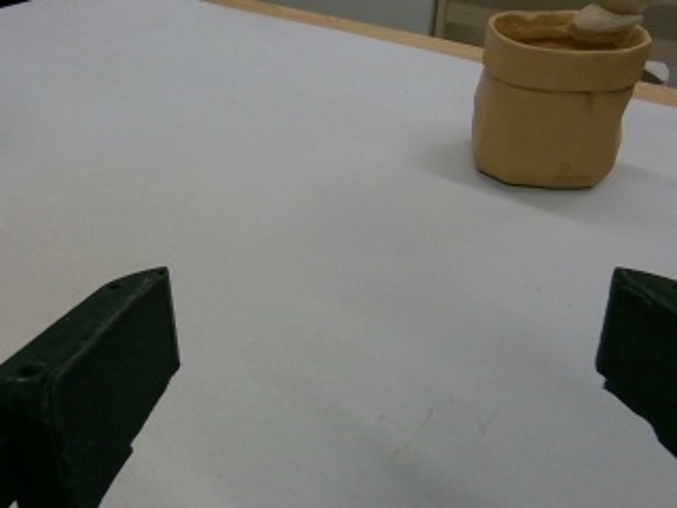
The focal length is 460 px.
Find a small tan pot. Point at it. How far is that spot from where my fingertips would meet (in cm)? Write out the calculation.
Where the fingertips would meet: at (380, 280), depth ≈ 11.2 cm
Small tan pot: at (555, 89), depth ≈ 21.8 cm
Forward = object depth - fingertip depth = 21.8 - 11.2 = 10.6 cm
Right of the fingertips ≈ 9.2 cm
Down from the fingertips ≈ -8.5 cm
Distance = √(forward² + right² + down²) = √(10.6² + 9.2² + (-8.5)²) = 16.4 cm
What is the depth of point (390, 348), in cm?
18.0
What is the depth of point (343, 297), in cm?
19.9
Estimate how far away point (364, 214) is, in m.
0.241
